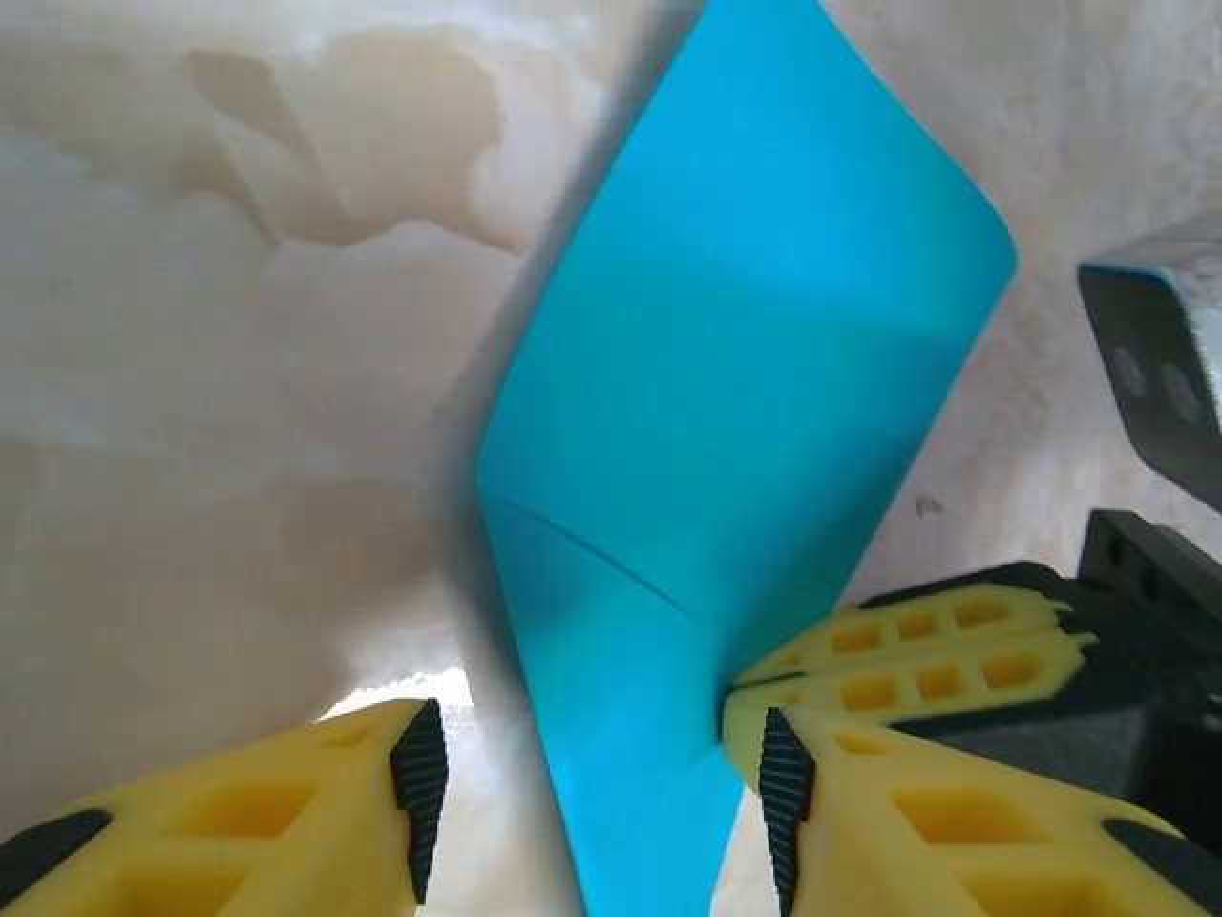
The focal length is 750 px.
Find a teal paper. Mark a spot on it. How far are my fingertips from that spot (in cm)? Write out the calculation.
Where the fingertips would meet: pixel (604, 739), depth ~ 9.4 cm
Teal paper: pixel (783, 276), depth ~ 14.4 cm
Forward = object depth - fingertip depth = 14.4 - 9.4 = 5.0 cm
Right of the fingertips ~ 3.5 cm
Down from the fingertips ~ -7.1 cm
Distance = sqrt(forward**2 + right**2 + down**2) = sqrt(5.0**2 + 3.5**2 + (-7.1)**2) = 9.4 cm
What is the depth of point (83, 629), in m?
0.082
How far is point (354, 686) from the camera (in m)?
0.103
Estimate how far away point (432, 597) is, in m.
0.109
